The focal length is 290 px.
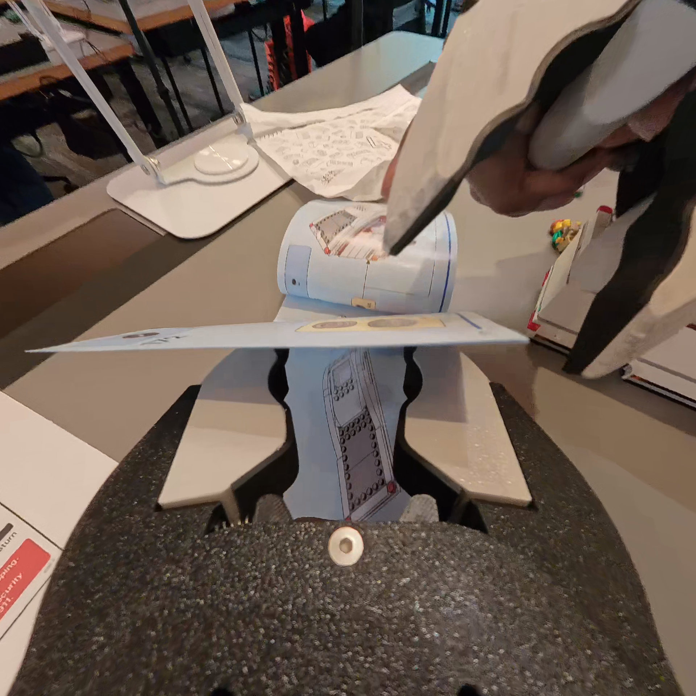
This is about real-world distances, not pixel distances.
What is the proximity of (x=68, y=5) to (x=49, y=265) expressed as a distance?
1733 mm

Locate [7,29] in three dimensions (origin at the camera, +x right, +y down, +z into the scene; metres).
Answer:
(-1.300, -1.218, 1.116)

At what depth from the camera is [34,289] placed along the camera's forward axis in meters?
0.256

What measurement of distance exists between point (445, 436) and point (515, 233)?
0.940 feet

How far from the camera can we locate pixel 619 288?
3.08 inches

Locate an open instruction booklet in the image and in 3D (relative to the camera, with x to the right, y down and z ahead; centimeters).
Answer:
[361,433], at (0.9, 5.4, 18.5)

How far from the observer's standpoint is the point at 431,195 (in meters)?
0.069

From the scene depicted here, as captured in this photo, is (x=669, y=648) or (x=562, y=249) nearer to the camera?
(x=669, y=648)

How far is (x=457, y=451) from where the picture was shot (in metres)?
0.070

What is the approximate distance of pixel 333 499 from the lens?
16.7 cm

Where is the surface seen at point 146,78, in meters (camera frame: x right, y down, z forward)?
(-1.795, -2.395, 2.598)

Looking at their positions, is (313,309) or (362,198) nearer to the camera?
(313,309)

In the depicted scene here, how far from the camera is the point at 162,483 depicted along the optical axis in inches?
2.50

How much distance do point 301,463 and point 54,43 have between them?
15.44 inches

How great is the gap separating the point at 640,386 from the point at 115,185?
0.525m

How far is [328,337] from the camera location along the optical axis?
0.256 ft

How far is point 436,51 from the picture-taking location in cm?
54.5

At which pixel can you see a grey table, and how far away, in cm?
(150, 301), 24.8 cm

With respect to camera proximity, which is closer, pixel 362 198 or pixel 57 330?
pixel 57 330
